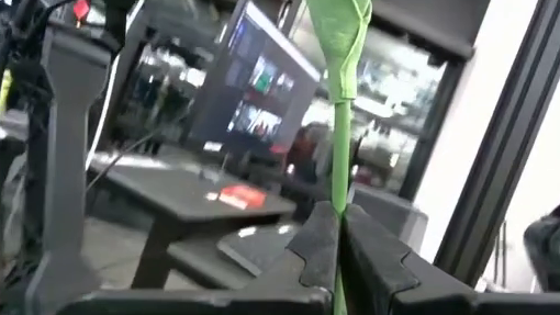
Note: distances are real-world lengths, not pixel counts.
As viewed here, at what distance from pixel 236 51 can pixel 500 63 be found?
7.982 ft

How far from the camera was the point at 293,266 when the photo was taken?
0.068 metres

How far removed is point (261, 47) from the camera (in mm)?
894

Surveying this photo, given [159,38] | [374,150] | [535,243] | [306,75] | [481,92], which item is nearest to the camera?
[535,243]

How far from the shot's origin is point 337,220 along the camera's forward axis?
9.3cm

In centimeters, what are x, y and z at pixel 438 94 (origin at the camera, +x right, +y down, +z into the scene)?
(140.9, -55.6, 305.5)

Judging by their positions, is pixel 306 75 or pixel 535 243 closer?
pixel 535 243

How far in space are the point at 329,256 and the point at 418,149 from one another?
326.6 cm

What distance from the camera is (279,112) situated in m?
1.118

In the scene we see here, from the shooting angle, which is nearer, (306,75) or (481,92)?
(306,75)

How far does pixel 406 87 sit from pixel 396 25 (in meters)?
0.575

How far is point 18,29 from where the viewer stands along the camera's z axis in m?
0.346

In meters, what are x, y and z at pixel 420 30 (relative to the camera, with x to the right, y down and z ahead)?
(1.100, -1.000, 2.712)

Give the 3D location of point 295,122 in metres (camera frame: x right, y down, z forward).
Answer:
(0.058, -0.124, 1.256)

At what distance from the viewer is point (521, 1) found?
2393 mm

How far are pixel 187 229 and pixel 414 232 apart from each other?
4.441 ft

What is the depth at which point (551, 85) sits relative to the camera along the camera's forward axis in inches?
12.08

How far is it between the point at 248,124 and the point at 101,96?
2.041 feet

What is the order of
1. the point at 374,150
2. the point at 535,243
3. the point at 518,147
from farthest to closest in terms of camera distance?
the point at 374,150 > the point at 535,243 > the point at 518,147

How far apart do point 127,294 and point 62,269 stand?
0.350 m

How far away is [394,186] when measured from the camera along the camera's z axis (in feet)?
10.300

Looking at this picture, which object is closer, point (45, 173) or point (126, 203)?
point (45, 173)

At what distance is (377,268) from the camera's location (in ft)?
0.222
